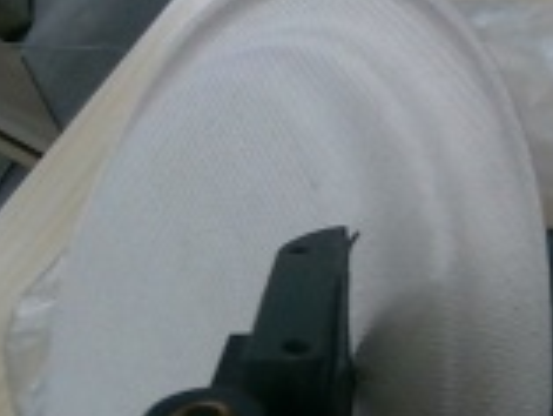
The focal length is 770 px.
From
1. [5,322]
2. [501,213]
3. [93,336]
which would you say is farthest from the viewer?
[5,322]

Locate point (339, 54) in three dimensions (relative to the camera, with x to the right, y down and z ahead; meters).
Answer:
(0.013, -0.030, 0.149)

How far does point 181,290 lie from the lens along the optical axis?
0.582ft

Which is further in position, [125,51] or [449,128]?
[125,51]

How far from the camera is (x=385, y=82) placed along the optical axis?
132 millimetres

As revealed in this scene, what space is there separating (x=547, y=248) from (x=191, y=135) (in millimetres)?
110

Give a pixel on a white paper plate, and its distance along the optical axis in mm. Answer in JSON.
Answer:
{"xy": [294, 153], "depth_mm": 155}

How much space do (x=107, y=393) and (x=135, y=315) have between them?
19mm

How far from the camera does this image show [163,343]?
17.7 cm

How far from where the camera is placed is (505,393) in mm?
89

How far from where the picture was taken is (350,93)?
0.463 ft

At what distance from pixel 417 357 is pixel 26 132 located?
5.300ft

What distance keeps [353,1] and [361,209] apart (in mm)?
47

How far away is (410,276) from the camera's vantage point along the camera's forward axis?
10.8 cm

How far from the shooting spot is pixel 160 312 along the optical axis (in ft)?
0.595

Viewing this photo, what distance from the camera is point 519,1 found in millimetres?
220

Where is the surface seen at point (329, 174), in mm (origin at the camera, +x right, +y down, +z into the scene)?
(10, -6, 139)

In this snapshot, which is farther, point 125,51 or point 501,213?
point 125,51
